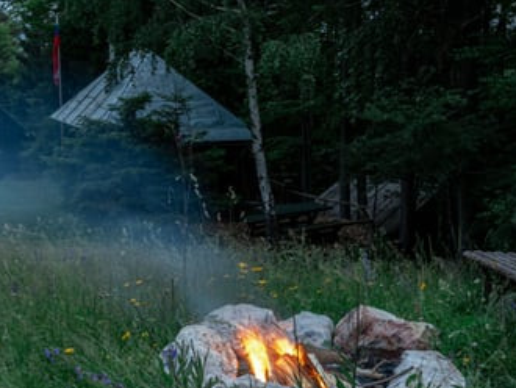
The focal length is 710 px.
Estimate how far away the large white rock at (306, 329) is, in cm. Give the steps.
Edge pixels: (278, 322), (333, 335)
Physical size ≈ 38.3 cm
Size in pixels = √((333 − 278)² + (335 − 322)²) = 57 px
Depth = focal length × physical size ÷ size in pixels = 710 × 38.3 ÷ 57 = 477.1 cm
